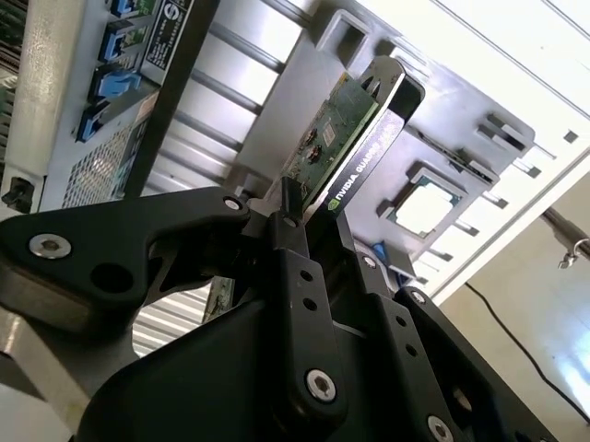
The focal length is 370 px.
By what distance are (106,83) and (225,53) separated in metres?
0.15

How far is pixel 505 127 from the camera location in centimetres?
28.7

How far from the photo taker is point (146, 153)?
1.026 feet

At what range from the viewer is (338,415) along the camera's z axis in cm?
5.9

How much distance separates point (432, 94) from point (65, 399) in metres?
0.31

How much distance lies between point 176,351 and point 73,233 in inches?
1.21

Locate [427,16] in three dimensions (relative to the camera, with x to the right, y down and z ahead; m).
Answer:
(0.100, -0.154, 0.272)

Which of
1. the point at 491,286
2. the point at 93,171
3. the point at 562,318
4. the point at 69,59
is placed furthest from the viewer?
the point at 562,318

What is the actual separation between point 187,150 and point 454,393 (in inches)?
11.75

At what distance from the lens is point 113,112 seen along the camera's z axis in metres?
0.21

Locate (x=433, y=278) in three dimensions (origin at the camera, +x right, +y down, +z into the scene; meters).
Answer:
(0.158, 0.066, 0.411)

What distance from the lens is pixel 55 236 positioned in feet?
0.22

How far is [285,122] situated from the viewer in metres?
0.31

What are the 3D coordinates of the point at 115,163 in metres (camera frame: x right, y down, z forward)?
(-0.131, -0.042, 0.266)

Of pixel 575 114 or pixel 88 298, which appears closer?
pixel 88 298

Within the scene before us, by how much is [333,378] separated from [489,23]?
1.019ft

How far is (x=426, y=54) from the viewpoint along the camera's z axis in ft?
0.93

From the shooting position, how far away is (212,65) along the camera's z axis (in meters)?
0.29

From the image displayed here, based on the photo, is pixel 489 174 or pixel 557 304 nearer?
pixel 489 174

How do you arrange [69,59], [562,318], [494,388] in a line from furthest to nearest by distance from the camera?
1. [562,318]
2. [69,59]
3. [494,388]

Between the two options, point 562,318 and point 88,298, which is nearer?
point 88,298

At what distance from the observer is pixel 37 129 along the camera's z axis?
14.8 centimetres
